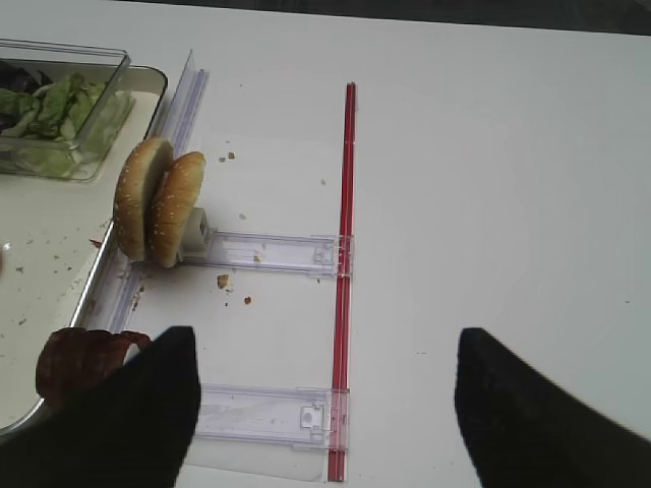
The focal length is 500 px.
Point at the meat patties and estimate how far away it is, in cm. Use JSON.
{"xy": [76, 364], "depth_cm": 28.2}
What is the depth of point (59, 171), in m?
0.444
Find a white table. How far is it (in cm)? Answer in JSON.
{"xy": [488, 203], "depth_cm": 45.4}
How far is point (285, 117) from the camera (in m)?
0.513
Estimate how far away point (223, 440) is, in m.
0.321
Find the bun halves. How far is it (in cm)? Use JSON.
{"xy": [158, 208], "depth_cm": 33.8}
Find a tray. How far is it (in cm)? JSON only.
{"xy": [41, 306], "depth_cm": 37.0}
